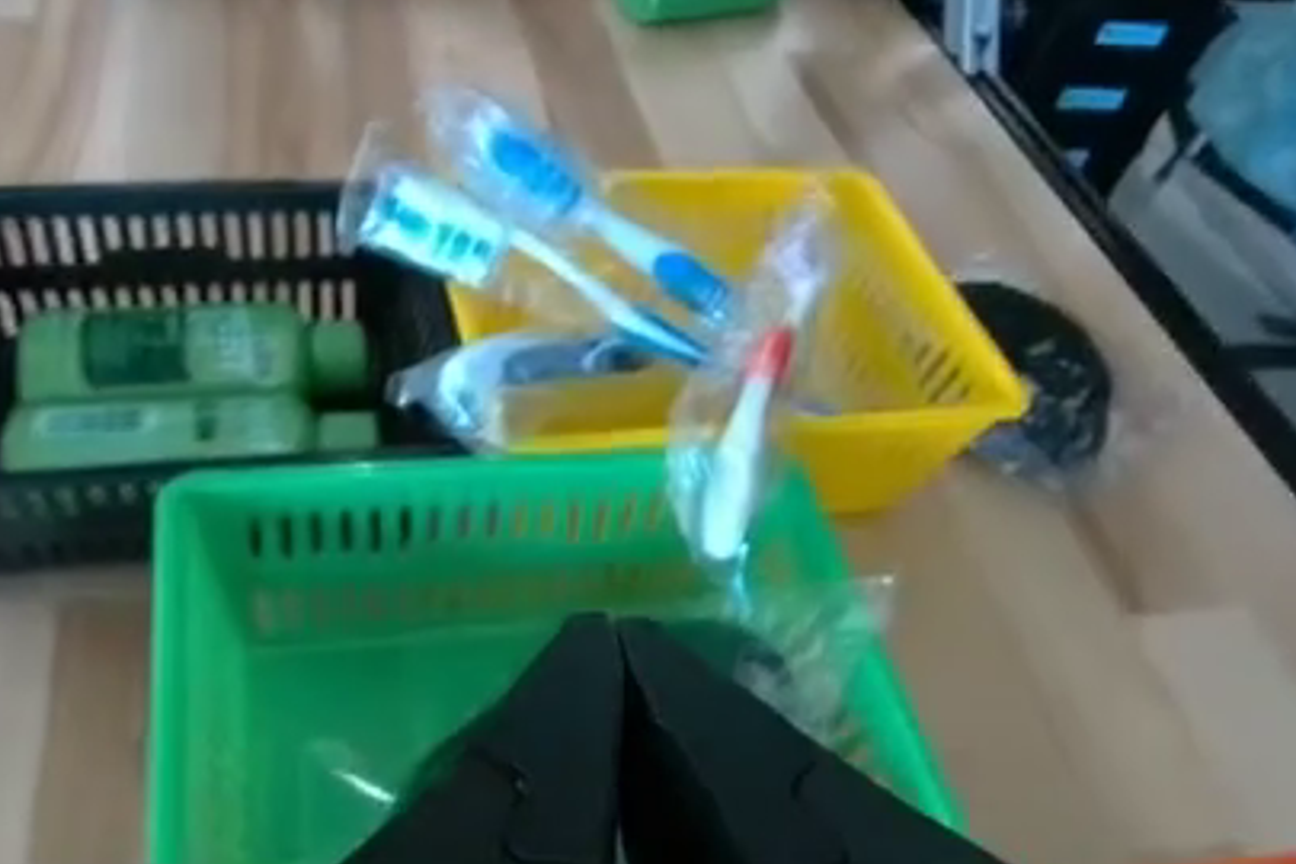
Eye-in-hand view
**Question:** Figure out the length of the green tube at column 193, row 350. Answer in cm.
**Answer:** Estimated 9.8 centimetres.

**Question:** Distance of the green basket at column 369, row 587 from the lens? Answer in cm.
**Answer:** Around 26.4 centimetres.

